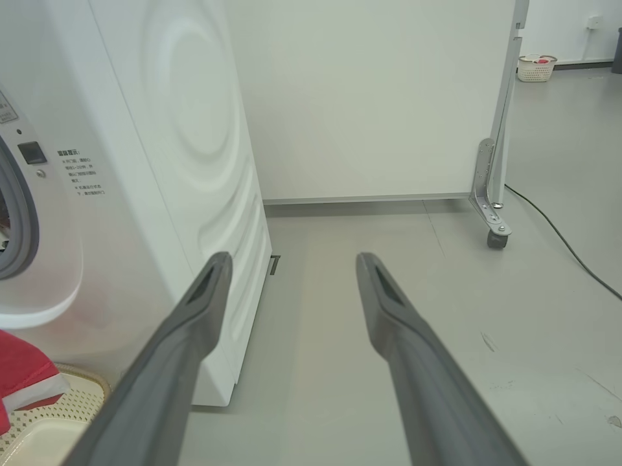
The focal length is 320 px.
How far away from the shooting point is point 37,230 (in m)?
0.359

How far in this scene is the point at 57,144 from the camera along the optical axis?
27.7 centimetres

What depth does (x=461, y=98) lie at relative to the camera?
0.880 metres

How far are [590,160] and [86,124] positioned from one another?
167.1 cm

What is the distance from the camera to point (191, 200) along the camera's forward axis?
439 millimetres

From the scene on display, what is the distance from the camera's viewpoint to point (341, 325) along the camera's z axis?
72.3 centimetres

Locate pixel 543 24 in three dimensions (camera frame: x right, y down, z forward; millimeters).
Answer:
(1900, -1705, 2827)

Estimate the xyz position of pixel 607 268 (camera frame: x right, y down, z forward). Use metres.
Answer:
(0.712, 0.085, 0.809)

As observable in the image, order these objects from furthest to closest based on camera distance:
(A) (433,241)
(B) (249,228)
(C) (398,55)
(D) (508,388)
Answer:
(A) (433,241) → (C) (398,55) → (B) (249,228) → (D) (508,388)

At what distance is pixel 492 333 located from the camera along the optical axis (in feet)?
2.233

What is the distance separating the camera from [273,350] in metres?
0.676

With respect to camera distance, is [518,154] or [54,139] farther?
[518,154]

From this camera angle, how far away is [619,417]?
51.4cm

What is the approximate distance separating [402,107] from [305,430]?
0.808 metres

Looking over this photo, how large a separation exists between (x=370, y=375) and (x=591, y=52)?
3.660 metres

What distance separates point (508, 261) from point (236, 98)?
2.554 feet

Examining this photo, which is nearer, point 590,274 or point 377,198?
point 590,274

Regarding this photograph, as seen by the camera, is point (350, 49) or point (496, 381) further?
point (350, 49)

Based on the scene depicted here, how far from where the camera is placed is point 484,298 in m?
0.768

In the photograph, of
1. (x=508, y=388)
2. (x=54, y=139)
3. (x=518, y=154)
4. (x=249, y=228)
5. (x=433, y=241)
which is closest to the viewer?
(x=54, y=139)

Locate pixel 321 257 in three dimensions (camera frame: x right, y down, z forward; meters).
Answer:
(0.025, 0.073, 0.946)

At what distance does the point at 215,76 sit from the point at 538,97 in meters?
2.405

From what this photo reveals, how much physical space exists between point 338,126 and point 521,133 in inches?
48.03
